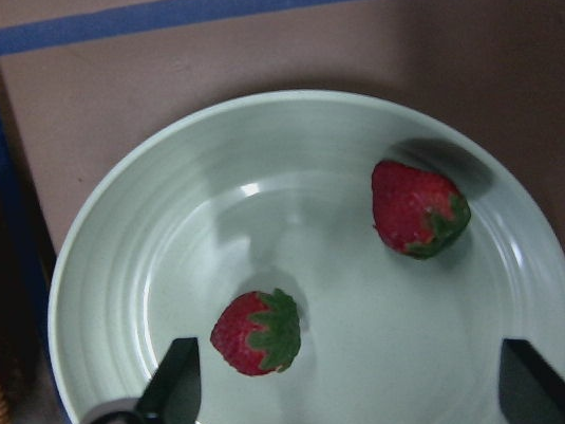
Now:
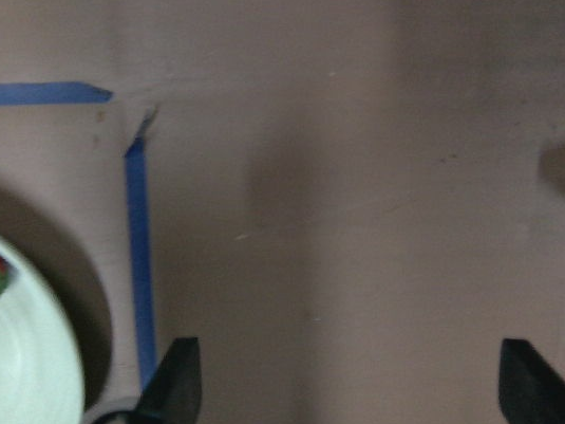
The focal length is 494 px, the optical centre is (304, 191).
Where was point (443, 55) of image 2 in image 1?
out of view
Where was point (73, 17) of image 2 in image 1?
out of view
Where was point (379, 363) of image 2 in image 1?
out of view
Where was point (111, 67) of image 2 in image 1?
out of view
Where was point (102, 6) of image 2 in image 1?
out of view
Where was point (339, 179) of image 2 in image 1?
out of view
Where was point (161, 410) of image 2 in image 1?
on the gripper
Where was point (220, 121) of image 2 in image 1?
out of view
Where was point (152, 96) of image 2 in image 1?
out of view
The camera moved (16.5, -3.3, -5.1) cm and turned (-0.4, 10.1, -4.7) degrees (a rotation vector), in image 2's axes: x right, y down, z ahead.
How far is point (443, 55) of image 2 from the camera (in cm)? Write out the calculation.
Same point in image 1: out of view, so can't triangulate
Depth by eye ≈ 24.1 cm
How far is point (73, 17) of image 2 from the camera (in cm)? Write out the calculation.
Same point in image 1: out of view, so can't triangulate
Depth by eye ≈ 22.2 cm
